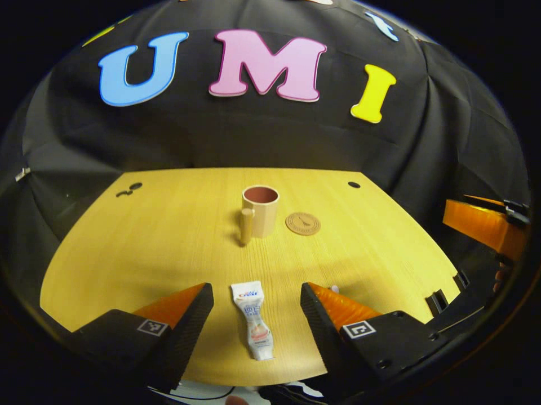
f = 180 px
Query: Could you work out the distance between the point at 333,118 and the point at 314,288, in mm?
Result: 650 millimetres.
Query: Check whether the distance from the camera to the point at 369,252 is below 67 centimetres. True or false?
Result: True.
